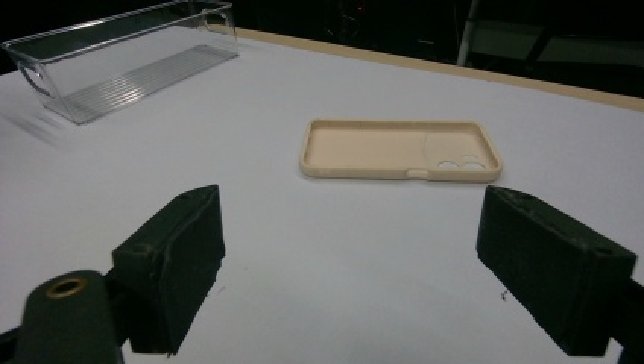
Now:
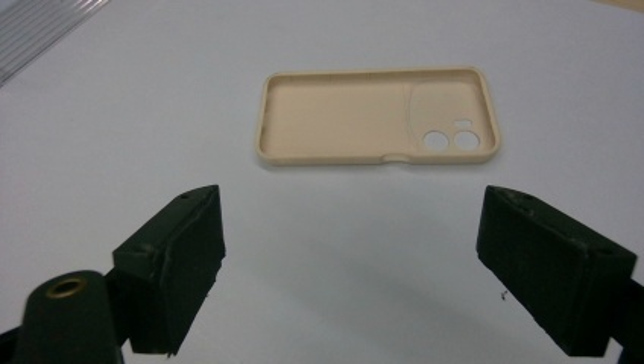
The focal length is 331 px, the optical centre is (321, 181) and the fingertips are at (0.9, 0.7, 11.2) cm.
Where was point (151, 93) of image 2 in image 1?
[213, 129]
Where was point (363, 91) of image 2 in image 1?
[387, 135]
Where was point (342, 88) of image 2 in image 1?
[370, 132]
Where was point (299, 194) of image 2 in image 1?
[335, 197]
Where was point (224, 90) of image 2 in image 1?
[274, 130]
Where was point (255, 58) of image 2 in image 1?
[301, 112]
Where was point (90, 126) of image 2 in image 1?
[158, 147]
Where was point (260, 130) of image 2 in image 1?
[304, 154]
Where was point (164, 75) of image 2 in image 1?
[226, 119]
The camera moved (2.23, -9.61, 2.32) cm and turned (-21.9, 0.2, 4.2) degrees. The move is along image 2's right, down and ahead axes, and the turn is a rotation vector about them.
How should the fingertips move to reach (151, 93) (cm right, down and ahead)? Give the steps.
Same point in image 1: (213, 129)
Lens distortion: small
Corrected for the turn = (213, 129) rotated by (21.9, -0.2, -4.2) degrees = (187, -6)
Disparity in y = -6 - 93 = -99 px
Pixels from centre = -6 - 181 = -187 px
Depth = (focal length × move down - pixels from centre × move ahead) / disparity = (331 × (-9.61) - (-187) × 2.32) / (-99) = (-3180.91 - (-433.84)) / (-99) = -2747.07 / (-99) = 27.7 cm
Right of the camera ≈ -14.3 cm
Down from the camera ≈ -7.5 cm
From the fingertips = (right, down, depth) - fingertips = (-14.3, -7.5, 27.7) - (0.9, 0.7, 11.2) = (-15.2, -8.2, 16.5) cm
Between the fingers? no
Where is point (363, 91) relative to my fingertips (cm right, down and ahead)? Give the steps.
Same point in image 1: (387, 135)
Lens distortion: small
Corrected for the turn = (387, 135) rotated by (21.9, -0.2, -4.2) degrees = (386, -14)
Disparity in y = -14 - 91 = -105 px
Pixels from centre = -14 - 181 = -195 px
Depth = (focal length × move down - pixels from centre × move ahead) / disparity = (331 × (-9.61) - (-195) × 2.32) / (-105) = (-3180.91 - (-452.4)) / (-105) = -2728.51 / (-105) = 26.0 cm
Right of the camera = (x - centre x) × depth / focal length = (363 - 321) × 26.0 / 331 = 3.3 cm
Down from the camera = (y - centre y) × depth / focal length = (91 - 181) × 26.0 / 331 = -7.1 cm
From the fingertips = (right, down, depth) - fingertips = (3.3, -7.1, 26.0) - (0.9, 0.7, 11.2) = (2.4, -7.8, 14.8) cm
Between the fingers? no
